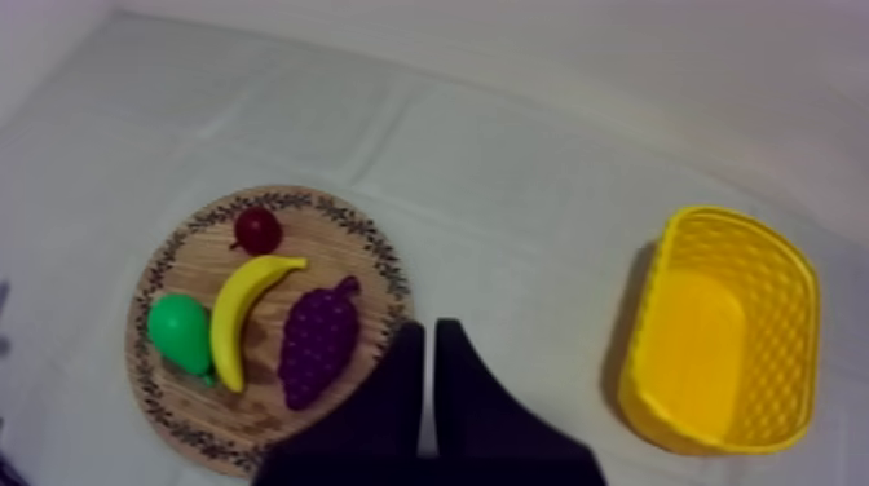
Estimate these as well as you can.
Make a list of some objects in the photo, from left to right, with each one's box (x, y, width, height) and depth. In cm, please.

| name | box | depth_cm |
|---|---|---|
| round wooden board | [125, 186, 288, 291] | 40.7 |
| green toy fruit | [147, 293, 65, 92] | 40.9 |
| yellow banana | [209, 255, 97, 138] | 45.4 |
| red cherry | [230, 207, 53, 48] | 47.5 |
| purple grape bunch | [278, 275, 83, 136] | 41.5 |
| yellow plastic basket | [618, 207, 202, 248] | 45.9 |

